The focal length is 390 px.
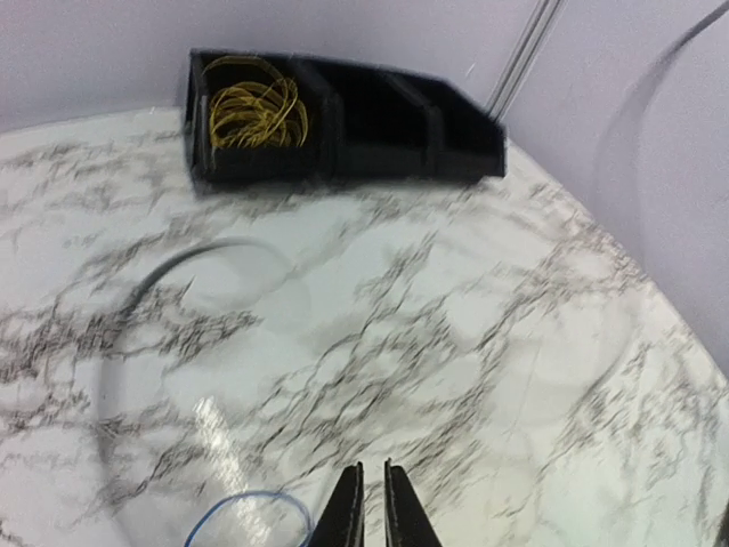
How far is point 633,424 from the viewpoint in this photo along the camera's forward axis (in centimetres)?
27.5

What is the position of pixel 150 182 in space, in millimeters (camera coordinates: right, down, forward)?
(-191, -82, 302)

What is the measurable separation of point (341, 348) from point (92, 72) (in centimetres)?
42.1

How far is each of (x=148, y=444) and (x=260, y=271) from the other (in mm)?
145

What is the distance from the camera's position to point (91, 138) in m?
0.32

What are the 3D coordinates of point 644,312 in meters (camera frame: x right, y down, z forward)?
(0.366, 0.049, 0.412)

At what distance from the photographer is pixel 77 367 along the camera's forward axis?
180mm

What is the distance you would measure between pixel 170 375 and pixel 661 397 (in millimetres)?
448

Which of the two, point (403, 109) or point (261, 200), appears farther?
point (403, 109)

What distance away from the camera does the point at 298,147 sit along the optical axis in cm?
32.3

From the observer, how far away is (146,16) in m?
0.32

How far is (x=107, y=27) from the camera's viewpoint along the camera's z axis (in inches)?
11.94

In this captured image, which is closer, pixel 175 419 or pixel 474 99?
pixel 175 419

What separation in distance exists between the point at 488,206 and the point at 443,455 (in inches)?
12.60

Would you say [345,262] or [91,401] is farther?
[345,262]

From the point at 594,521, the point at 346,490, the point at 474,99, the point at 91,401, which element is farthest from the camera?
the point at 474,99

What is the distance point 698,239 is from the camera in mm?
442

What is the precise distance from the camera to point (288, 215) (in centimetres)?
32.5

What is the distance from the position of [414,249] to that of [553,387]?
171mm

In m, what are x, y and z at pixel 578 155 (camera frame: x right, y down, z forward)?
(0.381, -0.212, 0.593)

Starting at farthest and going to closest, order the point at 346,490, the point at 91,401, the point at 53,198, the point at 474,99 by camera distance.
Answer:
the point at 474,99 → the point at 53,198 → the point at 91,401 → the point at 346,490

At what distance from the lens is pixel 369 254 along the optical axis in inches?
12.64

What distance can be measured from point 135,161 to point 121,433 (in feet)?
0.85
